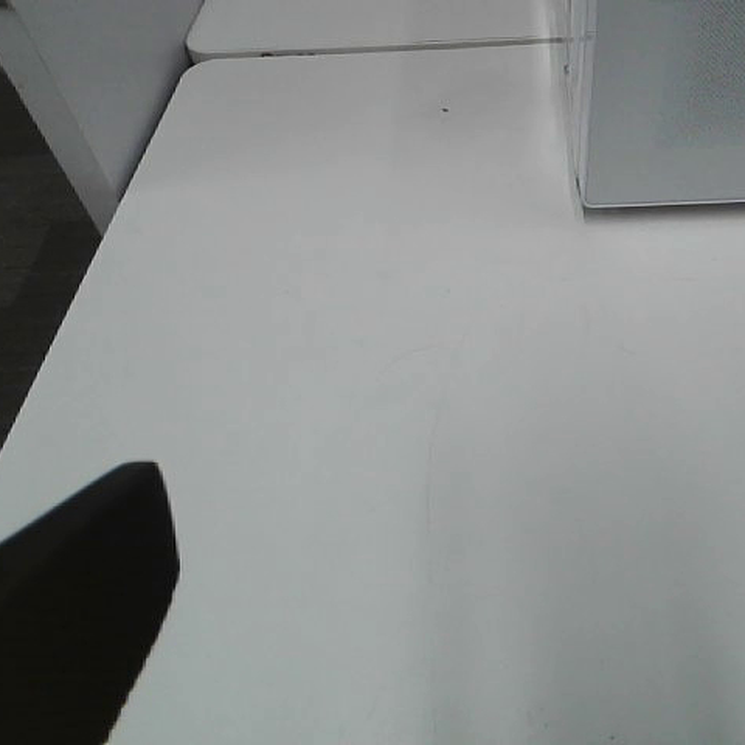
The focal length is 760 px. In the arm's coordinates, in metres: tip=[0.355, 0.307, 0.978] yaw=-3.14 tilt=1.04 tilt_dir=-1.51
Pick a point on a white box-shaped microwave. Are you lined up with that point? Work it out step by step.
White box-shaped microwave: at (708, 100)
Going straight down, the gripper lands: below the image
Gap right in the image ≈ 0.128 m
Gap up in the image ≈ 0.346 m
Image right, in the arm's axes = (cos(yaw), sin(yaw)) = (cos(-3.14), sin(-3.14)) = (-1.000, -0.002)
Image up, in the arm's axes = (-sin(yaw), cos(yaw)) = (0.002, -1.000)
Move = gap right × image right + gap up × image up = 0.128 × (-1.000, -0.002) + 0.346 × (0.002, -1.000) = (-0.127, -0.346) m
Goal = tip + move = (0.355, 0.307) + (-0.127, -0.346) = (0.228, -0.039) m
Distance to move = √((-0.127)² + (-0.346)²) = 0.369 m
Lined up (within 0.02 m)? 0.369 ≥ 0.02, so no
